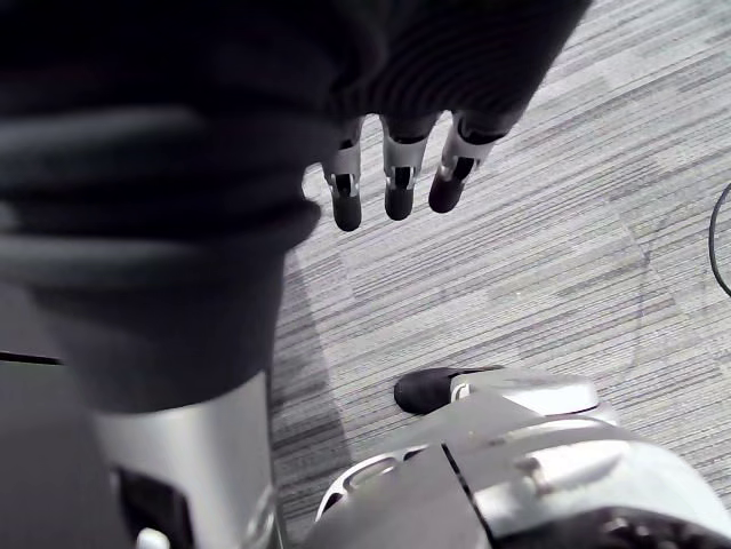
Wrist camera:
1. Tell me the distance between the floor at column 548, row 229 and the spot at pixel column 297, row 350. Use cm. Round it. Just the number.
54
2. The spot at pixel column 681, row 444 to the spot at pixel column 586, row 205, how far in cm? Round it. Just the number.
42
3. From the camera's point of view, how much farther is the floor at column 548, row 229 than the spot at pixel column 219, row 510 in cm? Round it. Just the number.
56
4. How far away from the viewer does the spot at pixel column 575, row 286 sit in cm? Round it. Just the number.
62
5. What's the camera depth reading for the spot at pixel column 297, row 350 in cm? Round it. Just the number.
71
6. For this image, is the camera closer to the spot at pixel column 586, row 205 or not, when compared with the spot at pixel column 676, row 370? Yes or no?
No
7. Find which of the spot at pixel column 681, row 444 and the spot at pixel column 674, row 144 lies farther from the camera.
spot at pixel column 674, row 144
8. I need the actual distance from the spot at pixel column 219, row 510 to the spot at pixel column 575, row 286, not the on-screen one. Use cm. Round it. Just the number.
68
